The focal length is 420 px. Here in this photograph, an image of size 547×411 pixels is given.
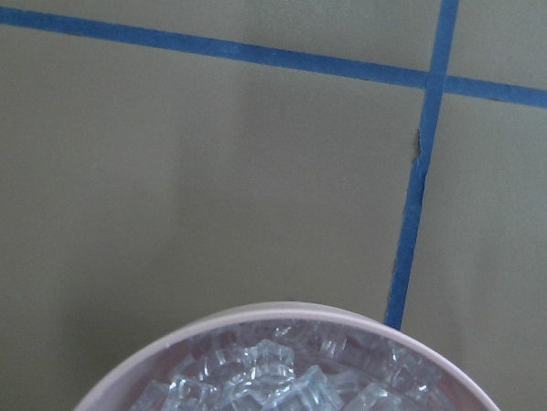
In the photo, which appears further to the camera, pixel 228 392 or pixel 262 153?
pixel 262 153

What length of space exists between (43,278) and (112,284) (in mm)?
42

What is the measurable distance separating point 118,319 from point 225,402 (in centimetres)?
9.5

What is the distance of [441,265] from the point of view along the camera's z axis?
25.3 centimetres

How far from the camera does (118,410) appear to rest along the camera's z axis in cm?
20.7

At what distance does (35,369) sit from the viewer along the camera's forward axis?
0.26 m

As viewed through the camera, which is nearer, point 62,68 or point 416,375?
point 416,375

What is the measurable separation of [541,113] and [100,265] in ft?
0.91

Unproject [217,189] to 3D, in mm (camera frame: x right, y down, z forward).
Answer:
(-33, -10, 252)

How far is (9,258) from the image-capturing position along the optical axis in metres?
0.26

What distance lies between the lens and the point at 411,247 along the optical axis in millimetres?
253

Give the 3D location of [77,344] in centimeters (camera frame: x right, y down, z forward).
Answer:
(-11.9, 8.5, 25.7)

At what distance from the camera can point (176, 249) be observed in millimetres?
254

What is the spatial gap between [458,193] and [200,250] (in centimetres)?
15.7

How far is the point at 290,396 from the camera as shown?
194mm

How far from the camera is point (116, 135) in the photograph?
0.25 meters

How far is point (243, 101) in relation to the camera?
249 millimetres

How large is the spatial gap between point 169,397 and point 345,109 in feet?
0.59

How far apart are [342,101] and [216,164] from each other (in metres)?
0.08

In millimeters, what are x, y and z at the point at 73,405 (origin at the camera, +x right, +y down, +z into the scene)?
(-123, 123, 259)

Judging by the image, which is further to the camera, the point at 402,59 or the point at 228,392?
the point at 402,59
